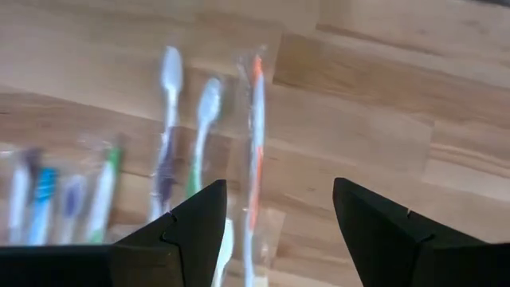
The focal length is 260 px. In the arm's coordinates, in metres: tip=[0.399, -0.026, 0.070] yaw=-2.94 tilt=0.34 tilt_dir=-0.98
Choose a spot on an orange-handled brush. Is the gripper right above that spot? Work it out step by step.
Orange-handled brush: at (254, 151)
Going straight down, the gripper lands at: (289, 164)
Error right in the image ≈ -0.026 m
Error up in the image ≈ 0.009 m
Image right, in the arm's axes = (cos(yaw), sin(yaw)) = (cos(-2.94), sin(-2.94)) = (-0.980, -0.200)
Image up, in the arm's axes = (-sin(yaw), cos(yaw)) = (0.200, -0.980)
Move = error right × image right + error up × image up = -0.026 × (-0.980, -0.200) + 0.009 × (0.200, -0.980) = (0.027, -0.004) m
Target = tip + move = (0.399, -0.026) + (0.027, -0.004) = (0.426, -0.030) m
Length of the move = √(0.027² + (-0.004)²) = 0.027 m
Lined up (within 0.02 m)? 0.027 ≥ 0.02, so no
